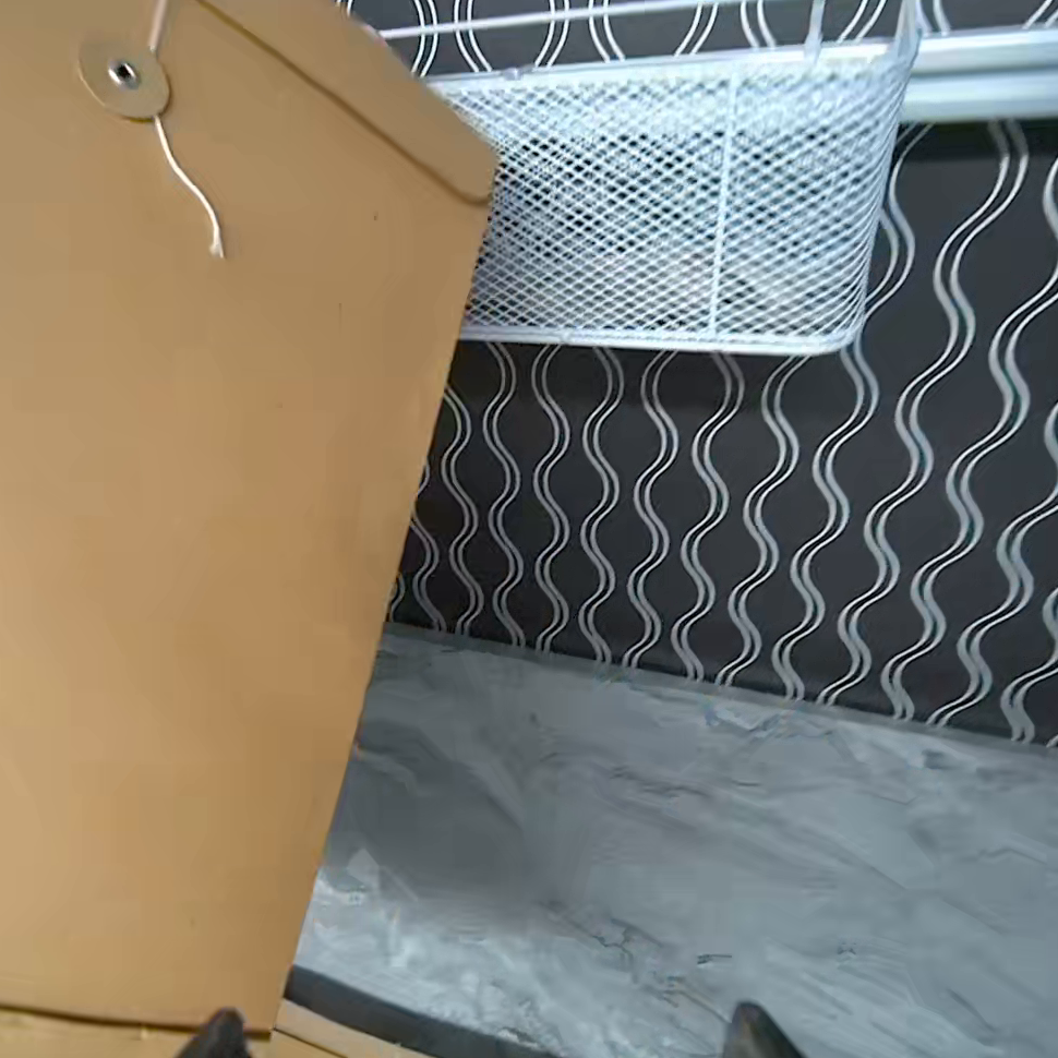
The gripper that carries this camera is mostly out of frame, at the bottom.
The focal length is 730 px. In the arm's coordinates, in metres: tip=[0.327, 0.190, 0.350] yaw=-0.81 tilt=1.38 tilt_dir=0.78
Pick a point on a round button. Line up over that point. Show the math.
Round button: pixel (124, 71)
Spot straight below the gripper: below the picture
Offset right in the picture: about -0.094 m
Offset up in the picture: about 0.199 m
Picture right, in the arm's axes = (cos(yaw), sin(yaw)) = (cos(-0.81), sin(-0.81)) = (0.689, -0.724)
Picture up, in the arm's axes = (-sin(yaw), cos(yaw)) = (0.724, 0.689)
Move = offset right * picture right + offset up * picture up = -0.094 * (0.689, -0.724) + 0.199 * (0.724, 0.689) = (0.079, 0.205) m
Goal = tip + move = (0.327, 0.190) + (0.079, 0.205) = (0.406, 0.395) m
Distance to move = sqrt(0.079^2 + 0.205^2) = 0.220 m
Lined up before moving (within 0.02 m)? 0.220 >= 0.02, so no
